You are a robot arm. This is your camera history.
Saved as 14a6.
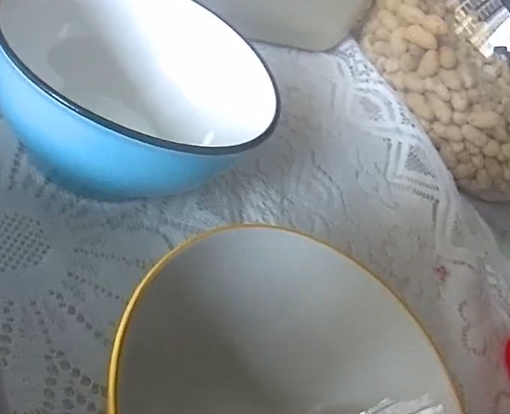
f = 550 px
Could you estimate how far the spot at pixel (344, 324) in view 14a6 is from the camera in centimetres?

21.4 cm

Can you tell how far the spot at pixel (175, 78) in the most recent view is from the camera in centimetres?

30.1 cm

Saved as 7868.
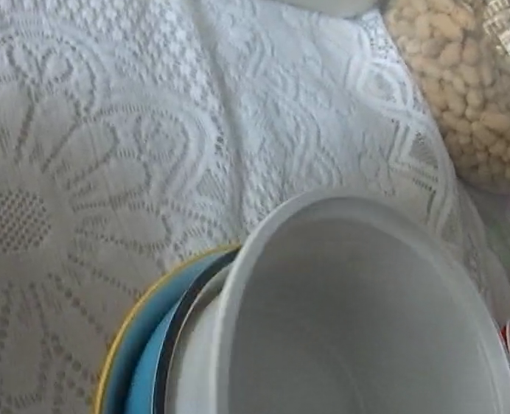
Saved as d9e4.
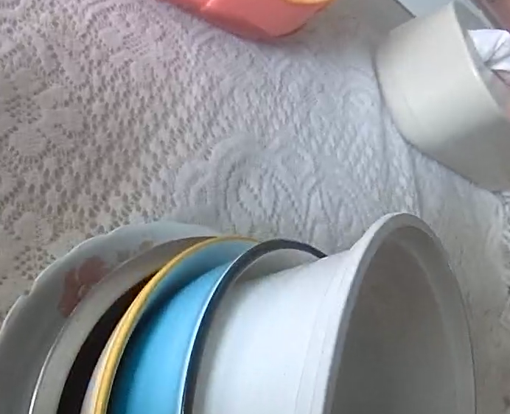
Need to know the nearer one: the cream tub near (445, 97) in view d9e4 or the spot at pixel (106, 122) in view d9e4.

the spot at pixel (106, 122) in view d9e4

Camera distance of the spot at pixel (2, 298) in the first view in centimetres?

20.5 cm

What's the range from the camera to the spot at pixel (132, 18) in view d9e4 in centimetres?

32.2 cm

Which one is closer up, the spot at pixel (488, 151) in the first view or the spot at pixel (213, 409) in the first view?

the spot at pixel (213, 409) in the first view

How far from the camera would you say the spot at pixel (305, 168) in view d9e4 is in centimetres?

38.3 cm

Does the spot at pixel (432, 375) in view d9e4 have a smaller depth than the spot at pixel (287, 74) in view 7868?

yes

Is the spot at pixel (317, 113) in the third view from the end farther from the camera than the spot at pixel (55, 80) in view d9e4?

yes

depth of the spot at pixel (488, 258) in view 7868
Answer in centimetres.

49.7 cm

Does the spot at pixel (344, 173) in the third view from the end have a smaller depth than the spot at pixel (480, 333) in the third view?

yes

